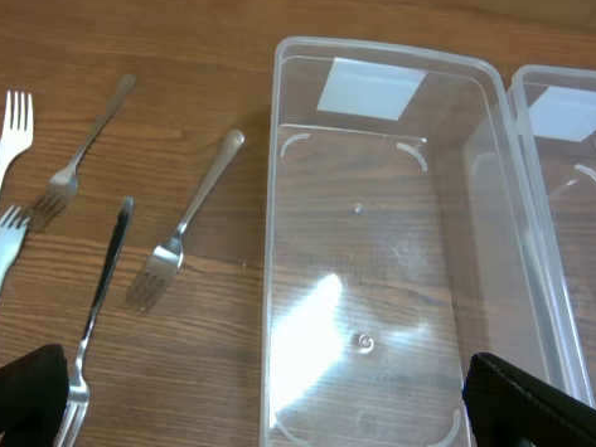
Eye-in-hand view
which way would the white plastic fork located at (19, 115) have to go, left or right, to be in the middle of the frame horizontally?
right
which way should the gripper go, right or left, to line up with the slim white plastic handle located at (3, 163)?
left
